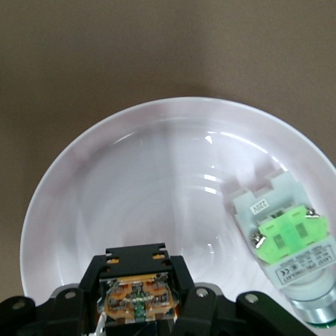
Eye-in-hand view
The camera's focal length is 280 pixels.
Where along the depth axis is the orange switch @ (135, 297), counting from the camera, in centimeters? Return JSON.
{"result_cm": 11.9}
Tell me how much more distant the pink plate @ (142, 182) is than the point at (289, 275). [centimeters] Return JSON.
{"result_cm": 2.1}
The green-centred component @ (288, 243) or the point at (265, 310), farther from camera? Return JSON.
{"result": "green-centred component @ (288, 243)"}
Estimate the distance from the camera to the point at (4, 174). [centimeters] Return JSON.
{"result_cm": 16.0}
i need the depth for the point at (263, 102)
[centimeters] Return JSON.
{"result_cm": 15.5}
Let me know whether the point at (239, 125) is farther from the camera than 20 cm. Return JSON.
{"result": false}
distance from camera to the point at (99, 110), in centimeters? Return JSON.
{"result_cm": 15.5}
